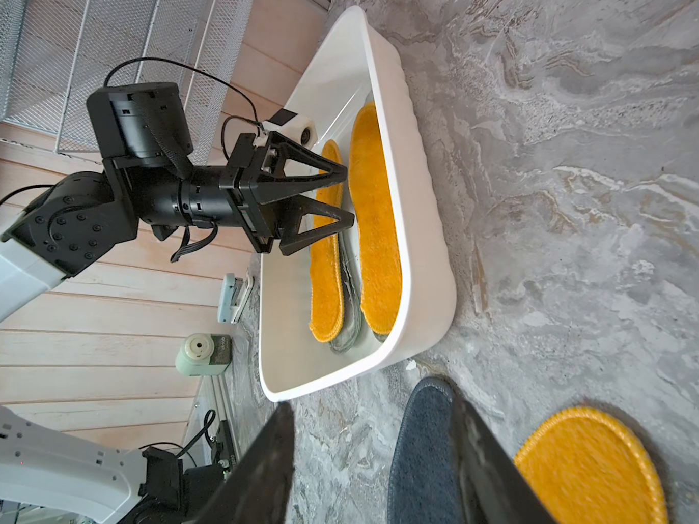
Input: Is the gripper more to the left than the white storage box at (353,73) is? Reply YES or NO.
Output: NO
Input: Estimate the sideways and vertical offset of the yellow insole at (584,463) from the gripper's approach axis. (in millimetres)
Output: right by 108 millimetres, then down by 95 millimetres
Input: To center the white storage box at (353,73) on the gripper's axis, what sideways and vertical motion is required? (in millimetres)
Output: left by 32 millimetres, then up by 58 millimetres
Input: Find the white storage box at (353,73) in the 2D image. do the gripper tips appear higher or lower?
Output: lower
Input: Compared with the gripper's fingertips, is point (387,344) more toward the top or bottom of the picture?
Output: top
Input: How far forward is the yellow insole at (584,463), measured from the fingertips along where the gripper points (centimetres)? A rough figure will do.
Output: 5 centimetres
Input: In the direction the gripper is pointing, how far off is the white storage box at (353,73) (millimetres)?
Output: 396 millimetres
